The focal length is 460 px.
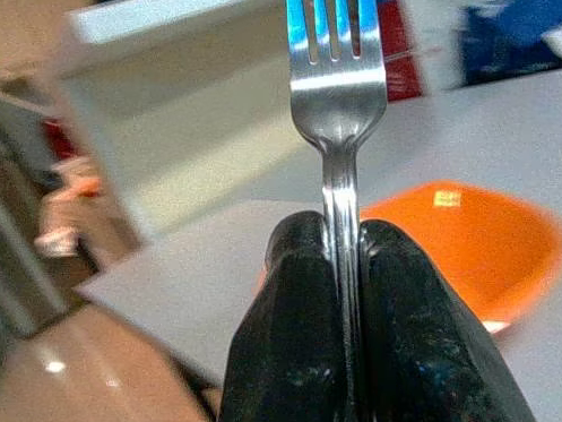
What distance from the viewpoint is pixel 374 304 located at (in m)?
0.070

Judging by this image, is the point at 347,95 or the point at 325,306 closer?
the point at 325,306

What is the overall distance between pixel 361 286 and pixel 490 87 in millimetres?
846

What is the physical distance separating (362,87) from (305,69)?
0.050 ft

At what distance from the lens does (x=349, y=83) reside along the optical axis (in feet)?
0.365

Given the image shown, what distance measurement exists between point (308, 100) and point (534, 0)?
0.859 meters

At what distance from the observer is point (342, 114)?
0.110 metres

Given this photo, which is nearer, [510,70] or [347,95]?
[347,95]

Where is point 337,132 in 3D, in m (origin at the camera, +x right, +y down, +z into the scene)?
(0.014, -0.019, 0.109)

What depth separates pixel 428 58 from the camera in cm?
83.6

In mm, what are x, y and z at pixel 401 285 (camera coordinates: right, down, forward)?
(18, 11, 68)

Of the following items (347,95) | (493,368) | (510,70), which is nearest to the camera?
(493,368)

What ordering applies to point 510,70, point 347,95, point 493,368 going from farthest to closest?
point 510,70, point 347,95, point 493,368

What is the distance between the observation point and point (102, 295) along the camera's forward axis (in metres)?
0.557

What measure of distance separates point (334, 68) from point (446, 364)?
0.079 meters

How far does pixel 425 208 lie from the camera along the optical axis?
31.7 centimetres

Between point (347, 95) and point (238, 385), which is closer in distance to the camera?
point (238, 385)

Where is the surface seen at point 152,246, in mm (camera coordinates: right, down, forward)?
(-186, 50, 674)

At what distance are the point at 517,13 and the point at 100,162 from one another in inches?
29.38

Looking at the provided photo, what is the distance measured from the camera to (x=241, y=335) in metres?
0.067

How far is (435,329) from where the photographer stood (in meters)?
0.061

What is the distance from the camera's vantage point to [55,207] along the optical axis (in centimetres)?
122.6

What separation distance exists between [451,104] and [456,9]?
202 millimetres
